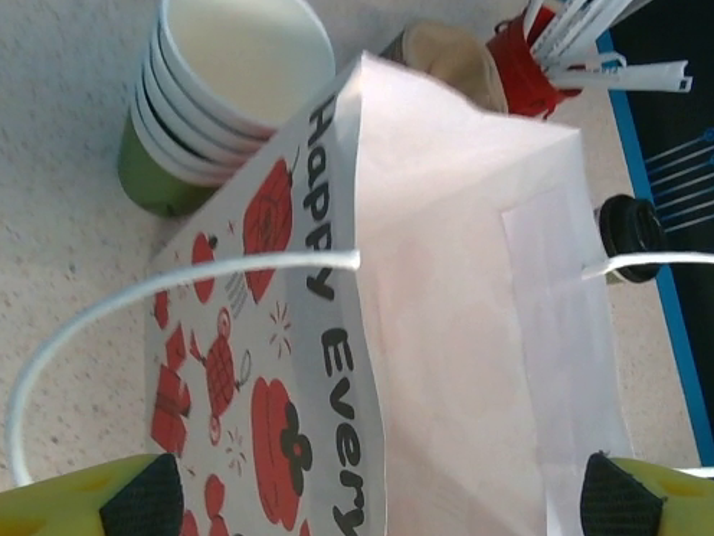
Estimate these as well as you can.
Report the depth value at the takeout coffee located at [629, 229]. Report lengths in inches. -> 20 in.
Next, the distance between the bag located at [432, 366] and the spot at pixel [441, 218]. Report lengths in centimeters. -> 8 cm.
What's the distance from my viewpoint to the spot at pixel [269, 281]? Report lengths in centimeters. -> 21 cm.
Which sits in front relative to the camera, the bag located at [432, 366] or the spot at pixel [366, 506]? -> The spot at pixel [366, 506].
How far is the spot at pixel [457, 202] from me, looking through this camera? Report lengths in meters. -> 0.27 m.
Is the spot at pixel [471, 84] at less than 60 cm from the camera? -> Yes.
